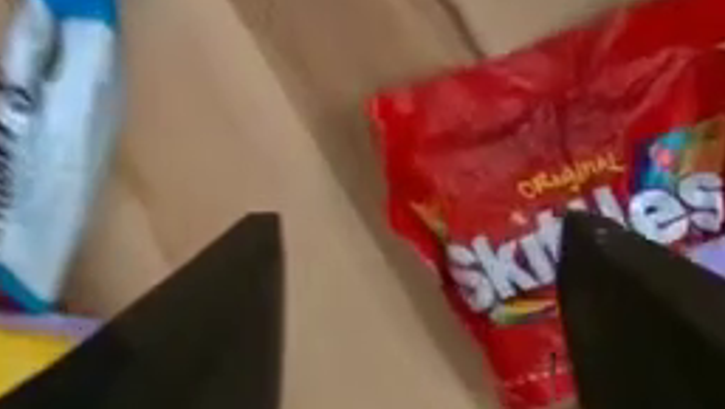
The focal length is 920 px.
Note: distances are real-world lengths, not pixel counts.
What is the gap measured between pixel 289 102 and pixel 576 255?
104 mm

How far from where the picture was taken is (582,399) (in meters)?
0.10

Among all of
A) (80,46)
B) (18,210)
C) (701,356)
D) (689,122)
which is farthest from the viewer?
(18,210)

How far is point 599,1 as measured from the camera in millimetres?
163

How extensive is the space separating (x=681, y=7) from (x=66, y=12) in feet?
0.39

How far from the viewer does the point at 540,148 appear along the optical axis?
0.17 m

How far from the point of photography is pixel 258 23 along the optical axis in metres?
0.19

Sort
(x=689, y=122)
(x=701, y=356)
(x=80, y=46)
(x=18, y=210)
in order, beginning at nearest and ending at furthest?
(x=701, y=356) < (x=689, y=122) < (x=80, y=46) < (x=18, y=210)

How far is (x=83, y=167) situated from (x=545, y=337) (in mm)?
104

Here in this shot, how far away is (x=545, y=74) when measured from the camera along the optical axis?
170mm

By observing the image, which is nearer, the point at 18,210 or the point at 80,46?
the point at 80,46

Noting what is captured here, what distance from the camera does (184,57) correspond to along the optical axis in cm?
19.6

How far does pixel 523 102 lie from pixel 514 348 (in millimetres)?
51

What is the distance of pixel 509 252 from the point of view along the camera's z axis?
181 millimetres

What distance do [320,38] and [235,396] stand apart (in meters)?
0.12

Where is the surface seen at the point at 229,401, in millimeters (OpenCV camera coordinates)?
(-11, 16, 77)

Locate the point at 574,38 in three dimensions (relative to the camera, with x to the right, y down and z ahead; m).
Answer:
(0.039, -0.031, 0.167)

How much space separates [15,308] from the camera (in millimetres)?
229

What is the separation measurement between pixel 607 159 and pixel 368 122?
0.159 feet

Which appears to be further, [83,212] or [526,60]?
[83,212]

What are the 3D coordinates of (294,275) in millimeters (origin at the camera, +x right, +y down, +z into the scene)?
(-16, 16, 213)

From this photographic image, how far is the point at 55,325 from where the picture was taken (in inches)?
8.90
